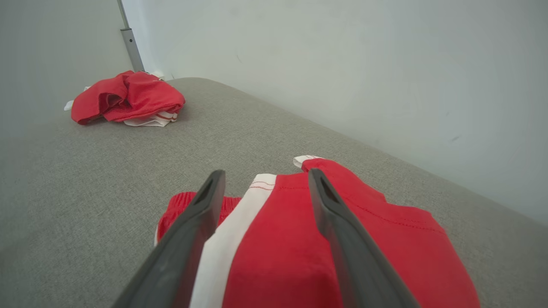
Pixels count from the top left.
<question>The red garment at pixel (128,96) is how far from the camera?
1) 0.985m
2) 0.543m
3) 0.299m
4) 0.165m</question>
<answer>3)</answer>
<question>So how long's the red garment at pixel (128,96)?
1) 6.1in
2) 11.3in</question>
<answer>1)</answer>
